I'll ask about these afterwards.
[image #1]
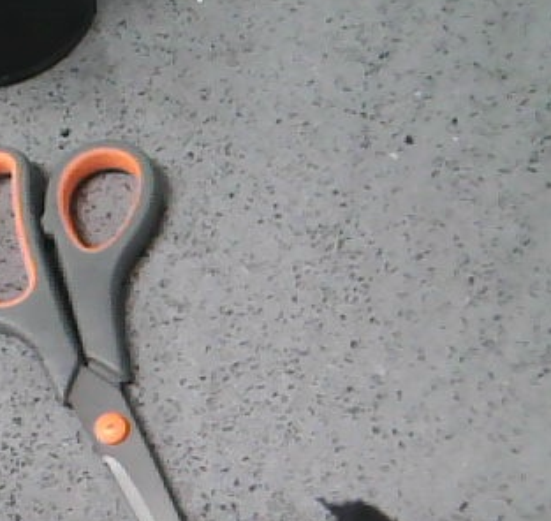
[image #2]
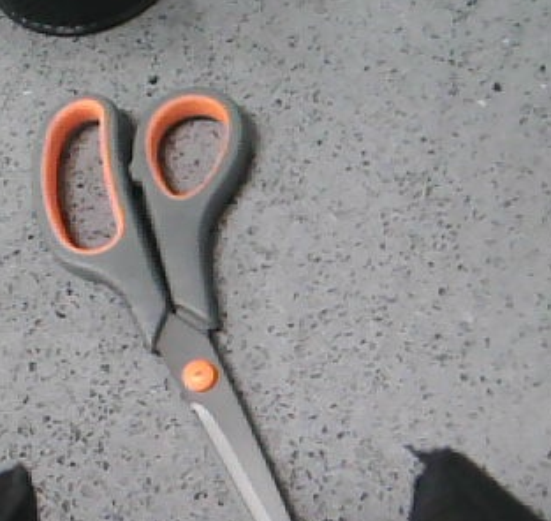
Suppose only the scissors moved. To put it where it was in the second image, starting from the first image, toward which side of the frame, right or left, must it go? Right
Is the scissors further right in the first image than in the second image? No
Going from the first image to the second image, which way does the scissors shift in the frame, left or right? Right
